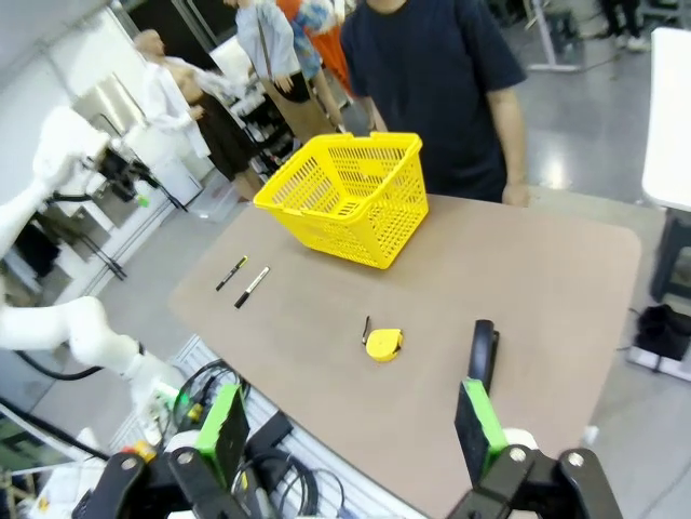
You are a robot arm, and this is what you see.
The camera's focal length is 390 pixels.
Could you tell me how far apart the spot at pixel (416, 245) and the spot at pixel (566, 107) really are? 246.4cm
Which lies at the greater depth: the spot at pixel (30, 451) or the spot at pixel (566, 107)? The spot at pixel (566, 107)
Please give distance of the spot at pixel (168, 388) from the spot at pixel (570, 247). 107.2cm
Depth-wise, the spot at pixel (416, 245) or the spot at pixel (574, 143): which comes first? The spot at pixel (416, 245)
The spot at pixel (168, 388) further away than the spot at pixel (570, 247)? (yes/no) Yes
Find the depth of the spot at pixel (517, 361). 55.7cm
